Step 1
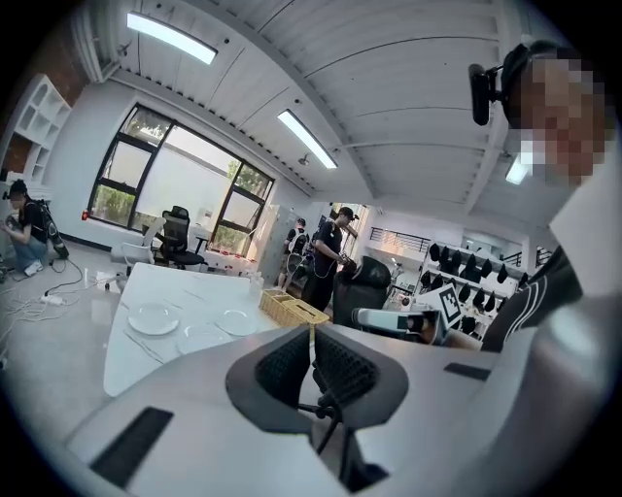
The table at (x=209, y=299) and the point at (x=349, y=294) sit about 71 cm from each other.
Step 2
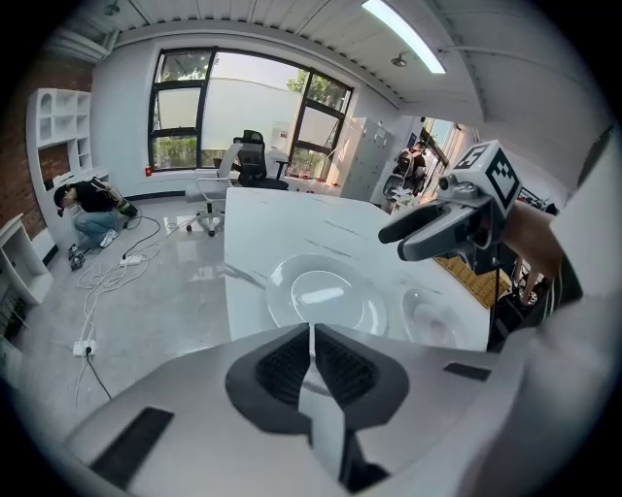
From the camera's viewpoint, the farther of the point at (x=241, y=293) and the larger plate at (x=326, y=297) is the larger plate at (x=326, y=297).
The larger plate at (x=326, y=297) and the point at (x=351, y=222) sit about 31 cm from each other.
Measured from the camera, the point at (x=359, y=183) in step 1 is 310 cm away.
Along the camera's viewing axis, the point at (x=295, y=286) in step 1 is 319 cm out.
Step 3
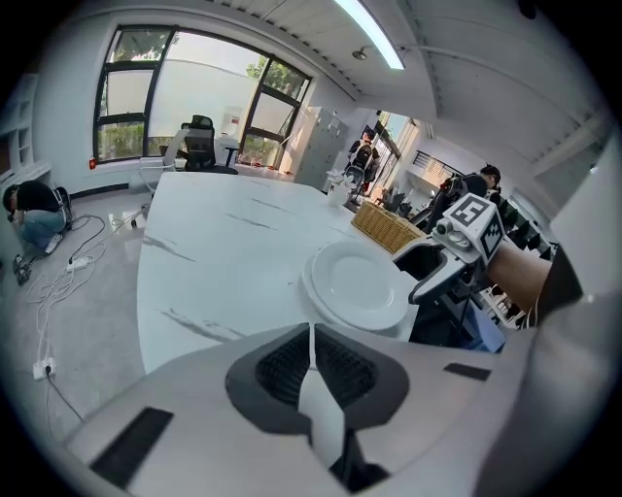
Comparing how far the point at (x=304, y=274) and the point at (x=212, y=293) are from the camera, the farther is the point at (x=304, y=274).
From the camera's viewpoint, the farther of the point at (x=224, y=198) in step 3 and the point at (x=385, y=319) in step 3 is the point at (x=224, y=198) in step 3.
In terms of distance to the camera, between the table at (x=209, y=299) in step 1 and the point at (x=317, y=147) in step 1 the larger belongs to the point at (x=317, y=147) in step 1.
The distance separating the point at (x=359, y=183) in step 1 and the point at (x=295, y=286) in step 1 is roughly 276 cm.
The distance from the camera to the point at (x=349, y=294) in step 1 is 79 cm.
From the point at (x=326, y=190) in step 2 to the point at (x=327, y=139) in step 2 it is 117 cm.
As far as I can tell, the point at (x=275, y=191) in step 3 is 50 cm from the camera.
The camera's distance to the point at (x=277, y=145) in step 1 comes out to 270 cm.
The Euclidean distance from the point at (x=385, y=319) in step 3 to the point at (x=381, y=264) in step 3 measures 10 cm.
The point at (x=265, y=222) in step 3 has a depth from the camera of 31 cm.
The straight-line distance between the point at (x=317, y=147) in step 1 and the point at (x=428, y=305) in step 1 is 234 cm.
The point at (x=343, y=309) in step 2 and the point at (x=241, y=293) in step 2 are 13 cm apart.
